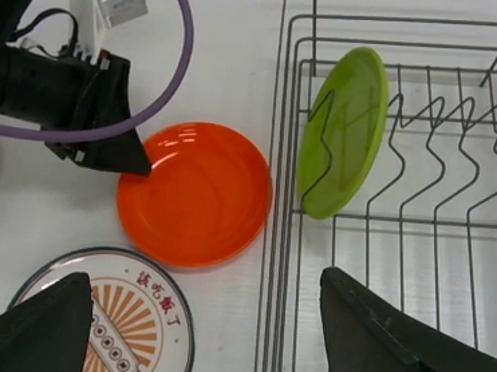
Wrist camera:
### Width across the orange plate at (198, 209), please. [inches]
5.8 in.

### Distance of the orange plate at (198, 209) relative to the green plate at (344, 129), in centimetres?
15.9 cm.

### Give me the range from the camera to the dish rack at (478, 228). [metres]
0.496 m.

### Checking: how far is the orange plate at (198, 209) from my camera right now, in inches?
20.3 in.

